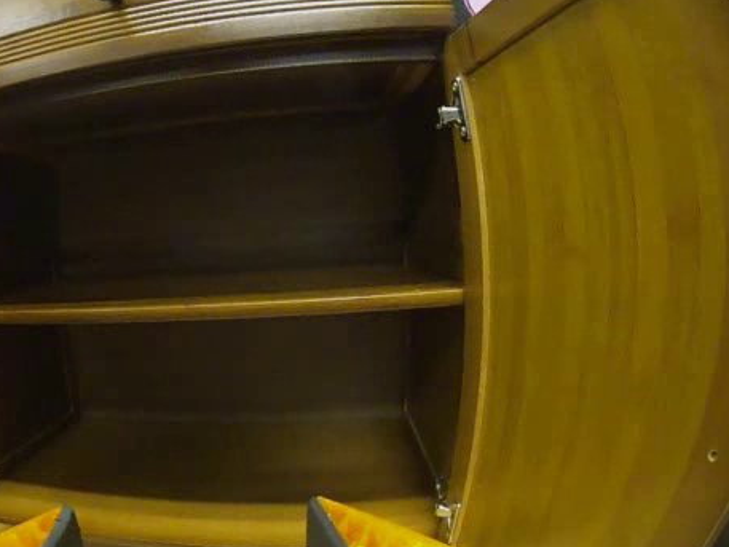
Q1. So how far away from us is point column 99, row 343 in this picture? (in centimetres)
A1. It's roughly 77.8 centimetres from the lens.

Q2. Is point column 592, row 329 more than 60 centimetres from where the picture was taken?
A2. no

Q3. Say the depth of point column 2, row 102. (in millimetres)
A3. Somewhere near 372 millimetres.

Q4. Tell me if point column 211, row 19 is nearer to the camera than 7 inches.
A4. no

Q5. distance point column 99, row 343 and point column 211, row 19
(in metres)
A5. 0.655 metres or so.

